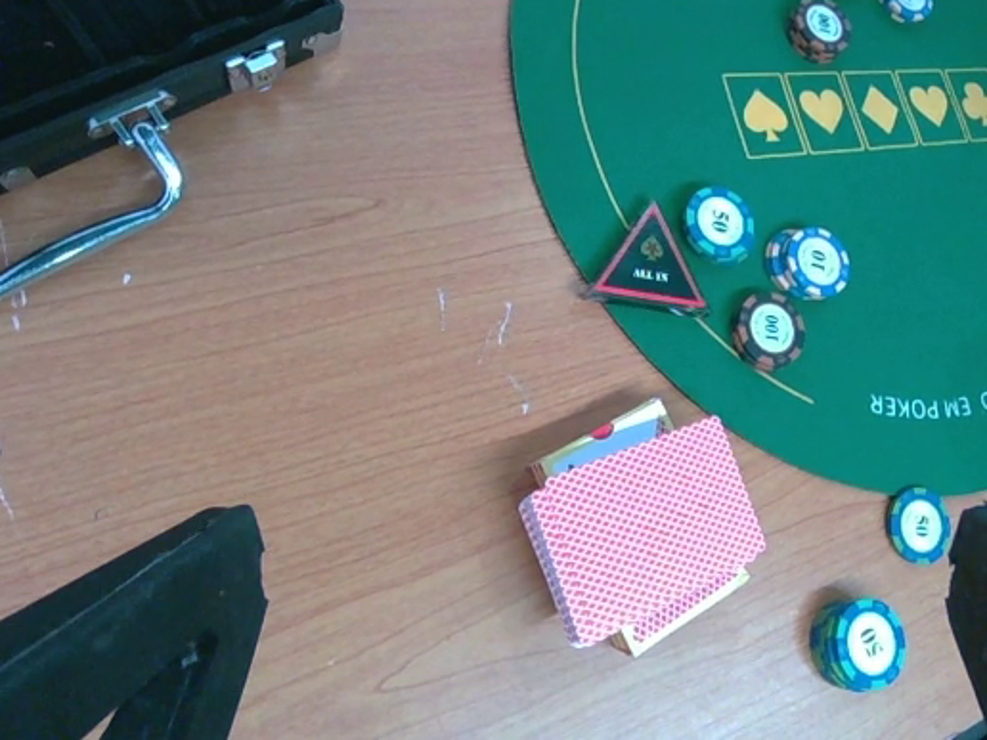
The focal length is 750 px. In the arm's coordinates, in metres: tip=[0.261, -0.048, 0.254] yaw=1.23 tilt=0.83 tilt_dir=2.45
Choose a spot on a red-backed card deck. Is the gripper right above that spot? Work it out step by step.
Red-backed card deck: at (643, 534)
Going straight down, the gripper lands at: (405, 544)
Error right in the image ≈ 0.094 m
Error up in the image ≈ 0.004 m
Image right, in the arm's axes = (cos(yaw), sin(yaw)) = (cos(1.23), sin(1.23)) = (0.334, 0.942)
Image up, in the arm's axes = (-sin(yaw), cos(yaw)) = (-0.942, 0.334)
Move = error right × image right + error up × image up = 0.094 × (0.334, 0.942) + 0.004 × (-0.942, 0.334) = (0.028, 0.090) m
Goal = tip + move = (0.261, -0.048) + (0.028, 0.090) = (0.289, 0.042) m
Length of the move = √(0.028² + 0.090²) = 0.094 m
Lined up (within 0.02 m)? 0.094 ≥ 0.02, so no
